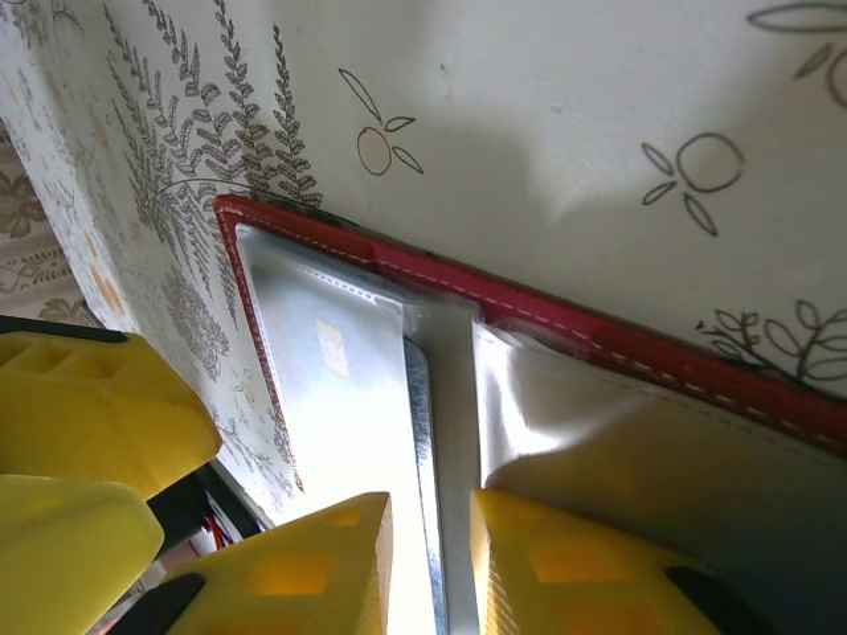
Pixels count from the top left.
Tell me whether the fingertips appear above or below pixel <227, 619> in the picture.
Above.

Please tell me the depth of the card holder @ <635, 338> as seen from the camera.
6.1 centimeters.

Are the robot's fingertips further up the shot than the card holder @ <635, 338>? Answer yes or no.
No.

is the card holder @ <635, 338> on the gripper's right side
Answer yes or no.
Yes.

